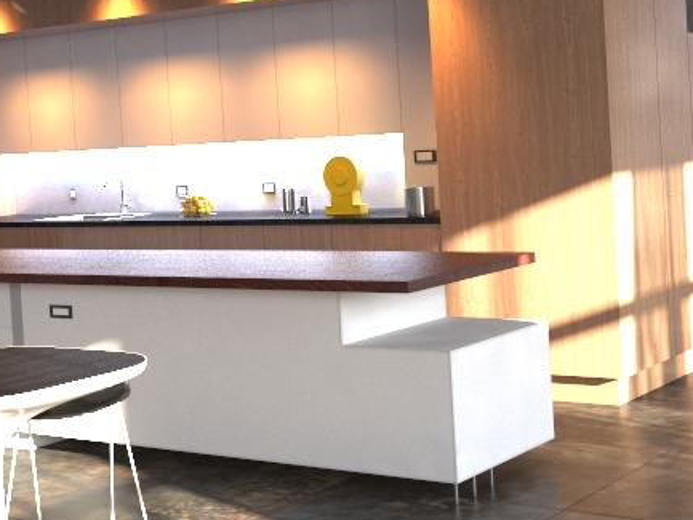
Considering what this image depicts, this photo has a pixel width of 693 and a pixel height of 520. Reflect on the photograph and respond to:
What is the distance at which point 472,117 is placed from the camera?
26.5 feet

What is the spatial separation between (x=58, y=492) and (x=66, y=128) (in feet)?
15.4

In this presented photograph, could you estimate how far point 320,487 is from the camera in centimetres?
642

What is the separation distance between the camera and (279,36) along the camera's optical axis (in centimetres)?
947

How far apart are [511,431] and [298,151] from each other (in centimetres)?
391

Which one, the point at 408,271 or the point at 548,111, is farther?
the point at 548,111

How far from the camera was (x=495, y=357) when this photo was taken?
621 cm

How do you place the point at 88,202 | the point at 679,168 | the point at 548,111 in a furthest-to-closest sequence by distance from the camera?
the point at 88,202, the point at 679,168, the point at 548,111

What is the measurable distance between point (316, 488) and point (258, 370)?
0.59m

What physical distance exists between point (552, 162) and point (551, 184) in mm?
124

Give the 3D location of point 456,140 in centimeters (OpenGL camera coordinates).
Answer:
(63, 69, -817)

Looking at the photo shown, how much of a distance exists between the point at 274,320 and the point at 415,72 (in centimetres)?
301

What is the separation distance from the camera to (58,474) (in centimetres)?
690

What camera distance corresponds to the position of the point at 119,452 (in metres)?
7.33

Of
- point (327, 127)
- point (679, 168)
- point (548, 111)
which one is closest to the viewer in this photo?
point (548, 111)

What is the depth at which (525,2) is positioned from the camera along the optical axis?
783cm

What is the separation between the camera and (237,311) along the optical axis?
6504 millimetres

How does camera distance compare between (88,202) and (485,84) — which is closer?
(485,84)

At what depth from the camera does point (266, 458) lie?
6502 mm

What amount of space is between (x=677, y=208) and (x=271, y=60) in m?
2.89

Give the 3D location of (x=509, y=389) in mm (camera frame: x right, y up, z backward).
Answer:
(714, -565, -6322)

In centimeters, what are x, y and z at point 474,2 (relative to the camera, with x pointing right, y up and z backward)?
(72, 146, -800)

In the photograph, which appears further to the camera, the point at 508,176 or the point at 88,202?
the point at 88,202
